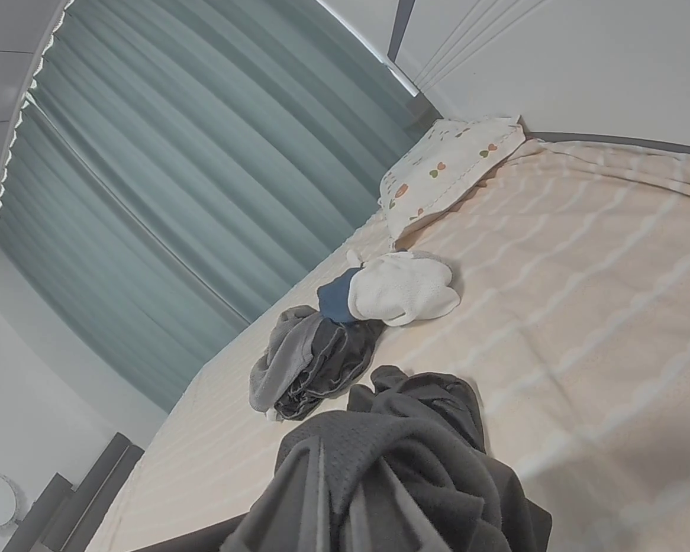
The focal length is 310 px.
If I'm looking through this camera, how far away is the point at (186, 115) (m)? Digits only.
1.51

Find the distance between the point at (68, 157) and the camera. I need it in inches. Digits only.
64

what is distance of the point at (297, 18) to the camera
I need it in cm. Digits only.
129

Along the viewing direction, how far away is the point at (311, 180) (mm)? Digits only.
1651

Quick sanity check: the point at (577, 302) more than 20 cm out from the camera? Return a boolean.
True

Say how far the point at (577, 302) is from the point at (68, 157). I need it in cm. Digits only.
274

